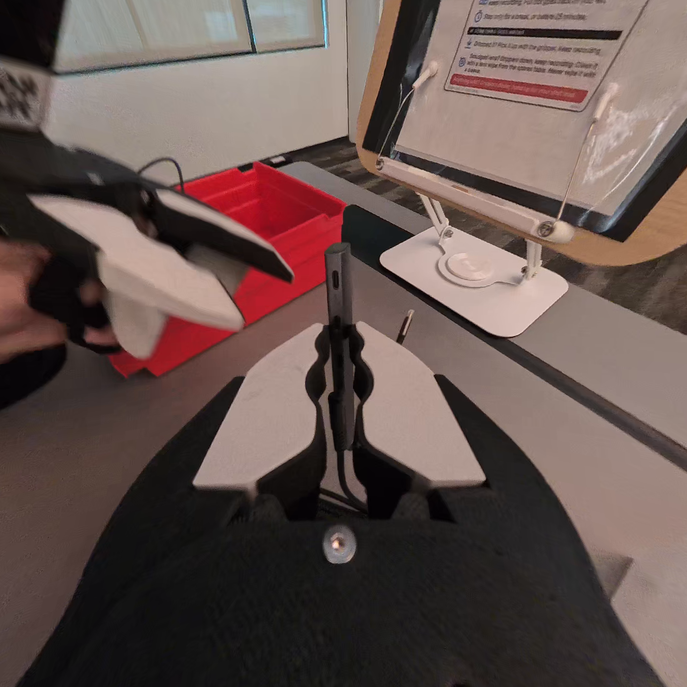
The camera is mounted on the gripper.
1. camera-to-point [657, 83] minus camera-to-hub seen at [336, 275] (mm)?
58 millimetres.
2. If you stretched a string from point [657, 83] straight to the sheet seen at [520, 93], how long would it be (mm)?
84 millimetres.
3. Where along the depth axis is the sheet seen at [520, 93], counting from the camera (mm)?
233 millimetres.
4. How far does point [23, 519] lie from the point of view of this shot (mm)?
233 millimetres.
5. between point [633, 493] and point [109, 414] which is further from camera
Point [109, 414].
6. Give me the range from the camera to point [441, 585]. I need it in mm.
45 millimetres.
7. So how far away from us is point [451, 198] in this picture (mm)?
275 millimetres.
